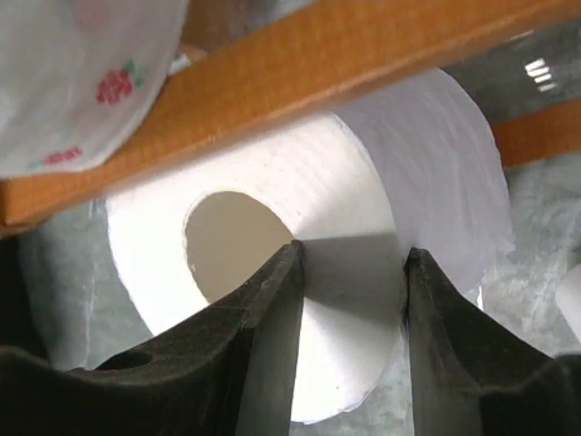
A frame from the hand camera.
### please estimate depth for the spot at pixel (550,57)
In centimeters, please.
22.2 cm.

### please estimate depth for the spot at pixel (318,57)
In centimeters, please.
11.1 cm.

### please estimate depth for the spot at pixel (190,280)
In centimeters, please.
17.5 cm.

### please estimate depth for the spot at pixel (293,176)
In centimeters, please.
14.2 cm.

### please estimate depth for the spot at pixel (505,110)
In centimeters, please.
23.9 cm.

